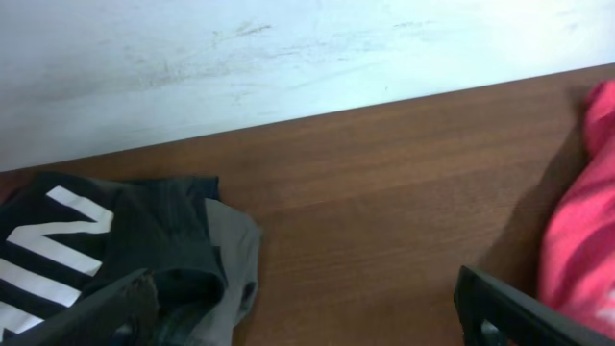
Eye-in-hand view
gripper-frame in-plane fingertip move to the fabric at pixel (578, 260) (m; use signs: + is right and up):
+0.32, -0.18
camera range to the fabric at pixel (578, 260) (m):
0.37
